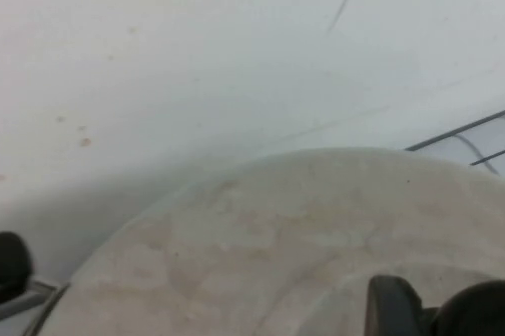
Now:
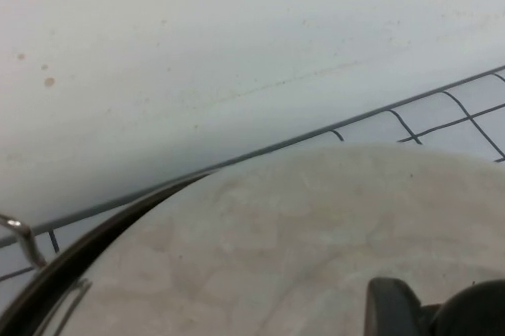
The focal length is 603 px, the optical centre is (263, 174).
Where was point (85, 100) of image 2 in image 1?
[116, 157]
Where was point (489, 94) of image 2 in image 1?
[500, 137]
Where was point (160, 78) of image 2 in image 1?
[189, 133]
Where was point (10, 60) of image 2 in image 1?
[47, 122]
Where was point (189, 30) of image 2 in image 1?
[219, 86]
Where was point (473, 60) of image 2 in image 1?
[482, 103]
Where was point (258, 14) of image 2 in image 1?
[283, 68]
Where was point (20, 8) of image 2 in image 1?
[60, 72]
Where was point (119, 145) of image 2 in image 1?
[146, 199]
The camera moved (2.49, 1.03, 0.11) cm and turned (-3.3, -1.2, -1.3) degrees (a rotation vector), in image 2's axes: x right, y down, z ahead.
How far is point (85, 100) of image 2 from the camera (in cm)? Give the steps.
Match in image 1: (116, 157)
Lens distortion: small
Corrected for the turn = (116, 157) rotated by (3.3, 1.2, 1.3) degrees = (130, 119)
Disparity in x = 130 - 85 = 45 px
Pixels from centre = 130 - 263 = -133 px
Depth = (focal length * move right - pixels from centre * move ahead) / disparity = (603 * 2.49 - (-133) * 0.11) / 45 = (1501.47 - (-14.63)) / 45 = 1516.1 / 45 = 33.7 cm
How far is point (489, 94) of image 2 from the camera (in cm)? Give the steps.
Match in image 1: (500, 137)
Lens distortion: small
Corrected for the turn = (500, 137) rotated by (3.3, 1.2, 1.3) degrees = (517, 107)
Disparity in x = 517 - 489 = 28 px
Pixels from centre = 517 - 263 = 254 px
Depth = (focal length * move right - pixels from centre * move ahead) / disparity = (603 * 2.49 - 254 * 0.11) / 28 = (1501.47 - 27.94) / 28 = 1473.53 / 28 = 52.6 cm
